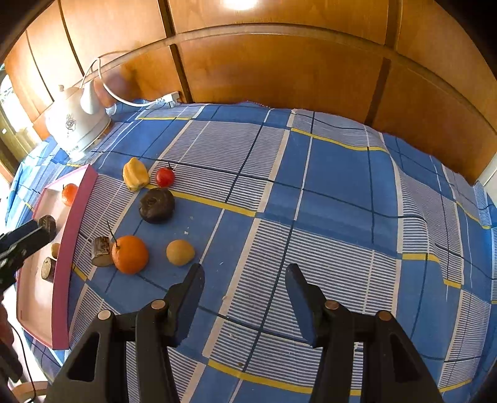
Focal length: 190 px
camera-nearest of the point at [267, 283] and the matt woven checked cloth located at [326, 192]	The point at [267, 283].
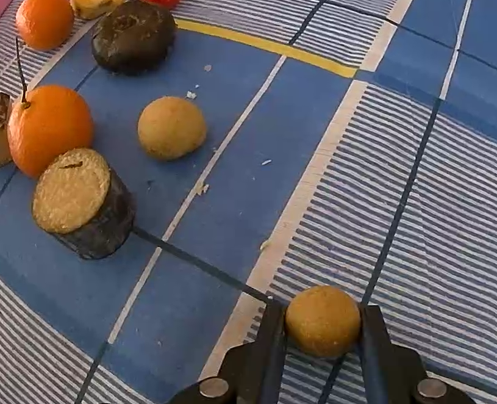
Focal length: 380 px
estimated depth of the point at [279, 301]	125 mm.
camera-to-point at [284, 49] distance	175 mm.
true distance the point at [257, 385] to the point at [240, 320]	44 mm.
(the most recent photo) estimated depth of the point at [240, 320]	124 mm.
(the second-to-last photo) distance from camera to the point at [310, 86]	264 mm.
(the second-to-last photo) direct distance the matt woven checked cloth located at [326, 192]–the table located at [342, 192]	21 mm.
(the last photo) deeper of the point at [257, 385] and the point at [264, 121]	The point at [264, 121].
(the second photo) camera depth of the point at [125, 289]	133 mm.
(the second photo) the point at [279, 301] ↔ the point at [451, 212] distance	76 mm.
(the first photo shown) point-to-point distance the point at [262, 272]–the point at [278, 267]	16 mm.
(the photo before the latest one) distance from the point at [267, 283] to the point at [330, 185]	136 mm.
